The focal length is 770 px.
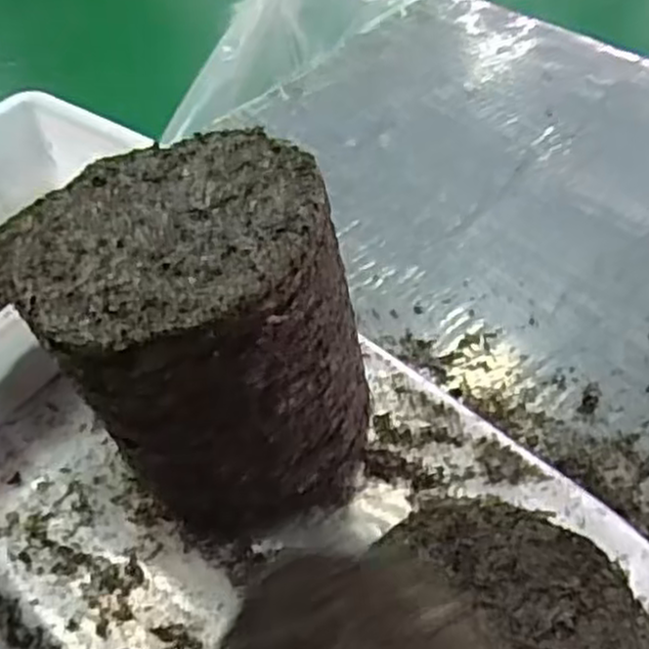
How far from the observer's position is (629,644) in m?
0.459

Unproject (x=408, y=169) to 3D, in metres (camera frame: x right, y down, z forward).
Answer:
(0.108, -0.201, 1.003)

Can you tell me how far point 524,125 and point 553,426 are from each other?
0.476 meters

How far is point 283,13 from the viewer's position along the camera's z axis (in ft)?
4.419

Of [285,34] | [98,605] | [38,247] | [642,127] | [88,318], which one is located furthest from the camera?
[285,34]

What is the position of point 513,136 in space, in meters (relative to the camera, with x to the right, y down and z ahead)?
(0.251, -0.250, 1.025)

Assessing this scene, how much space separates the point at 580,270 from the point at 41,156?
61.1 centimetres

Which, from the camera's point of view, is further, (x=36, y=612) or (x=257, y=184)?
(x=36, y=612)

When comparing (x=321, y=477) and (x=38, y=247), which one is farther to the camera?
(x=321, y=477)

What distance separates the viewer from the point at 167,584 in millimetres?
580

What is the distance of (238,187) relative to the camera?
51.1 cm

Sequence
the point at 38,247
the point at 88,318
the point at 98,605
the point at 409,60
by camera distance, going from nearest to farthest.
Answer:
the point at 88,318 → the point at 38,247 → the point at 98,605 → the point at 409,60

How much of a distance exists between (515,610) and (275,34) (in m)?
1.116

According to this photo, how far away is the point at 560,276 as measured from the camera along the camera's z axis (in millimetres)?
857

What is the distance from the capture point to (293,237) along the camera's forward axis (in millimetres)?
466

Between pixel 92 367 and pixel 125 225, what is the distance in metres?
0.104

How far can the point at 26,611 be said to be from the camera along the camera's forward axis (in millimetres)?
579

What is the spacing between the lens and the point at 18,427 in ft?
2.249

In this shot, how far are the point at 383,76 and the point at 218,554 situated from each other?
78.0 cm

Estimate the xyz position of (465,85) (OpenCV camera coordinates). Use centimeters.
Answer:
(20.2, -34.2, 110.7)

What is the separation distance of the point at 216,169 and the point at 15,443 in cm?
31.6

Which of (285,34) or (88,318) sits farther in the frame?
(285,34)

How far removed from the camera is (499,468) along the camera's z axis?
61.8 cm
